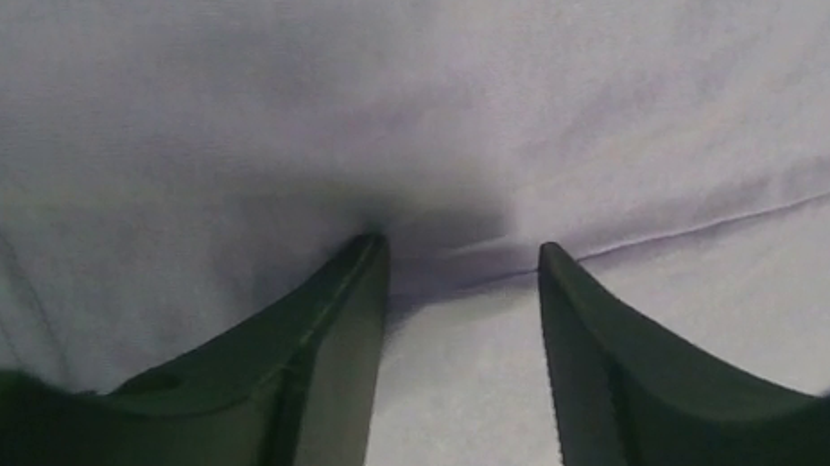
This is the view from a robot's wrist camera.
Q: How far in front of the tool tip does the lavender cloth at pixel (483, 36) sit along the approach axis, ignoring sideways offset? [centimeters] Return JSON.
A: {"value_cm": 2.7}
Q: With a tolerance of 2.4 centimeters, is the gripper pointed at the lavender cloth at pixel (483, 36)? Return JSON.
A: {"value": false}
